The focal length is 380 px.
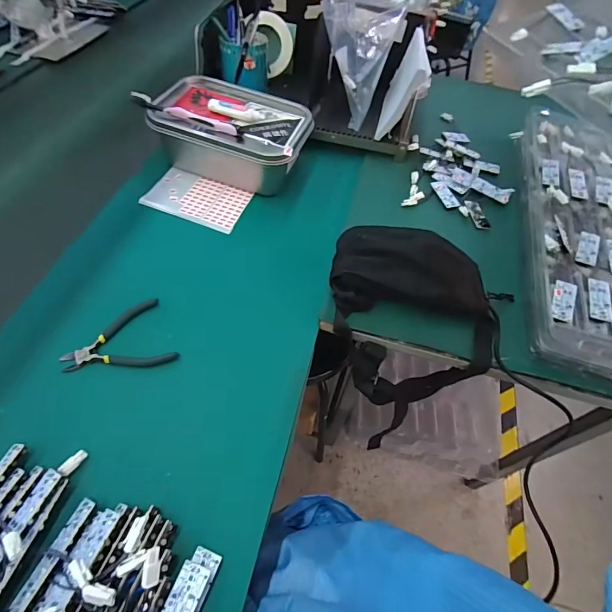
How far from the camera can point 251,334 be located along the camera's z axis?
1.603 feet

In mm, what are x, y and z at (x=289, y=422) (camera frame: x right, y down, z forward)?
(-19, 131, 426)

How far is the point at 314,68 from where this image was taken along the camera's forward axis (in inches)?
27.08

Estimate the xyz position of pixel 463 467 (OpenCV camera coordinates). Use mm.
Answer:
(365, 373, 879)

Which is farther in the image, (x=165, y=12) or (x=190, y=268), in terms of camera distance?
(x=165, y=12)

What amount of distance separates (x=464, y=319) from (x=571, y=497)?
3.631 feet

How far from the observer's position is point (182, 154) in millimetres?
658

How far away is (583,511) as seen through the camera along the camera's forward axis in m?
1.16

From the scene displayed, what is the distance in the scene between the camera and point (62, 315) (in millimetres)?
451

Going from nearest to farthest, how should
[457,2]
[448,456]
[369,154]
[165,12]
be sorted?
[369,154]
[448,456]
[165,12]
[457,2]

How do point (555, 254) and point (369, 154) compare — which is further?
point (369, 154)

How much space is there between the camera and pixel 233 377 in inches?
18.17

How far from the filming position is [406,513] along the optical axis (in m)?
1.07

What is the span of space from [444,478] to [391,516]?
0.19 meters

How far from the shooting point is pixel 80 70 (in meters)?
0.85

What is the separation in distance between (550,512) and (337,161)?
4.306 ft

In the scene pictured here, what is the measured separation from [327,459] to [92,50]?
4.027 ft

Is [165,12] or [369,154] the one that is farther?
[165,12]

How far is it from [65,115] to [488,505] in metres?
1.39

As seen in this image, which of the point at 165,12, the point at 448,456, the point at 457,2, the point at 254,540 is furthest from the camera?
the point at 457,2

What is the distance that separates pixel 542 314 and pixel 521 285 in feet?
0.30

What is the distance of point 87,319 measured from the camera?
453 millimetres

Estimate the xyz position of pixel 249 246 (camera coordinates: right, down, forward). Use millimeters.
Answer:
(-85, -89, 568)
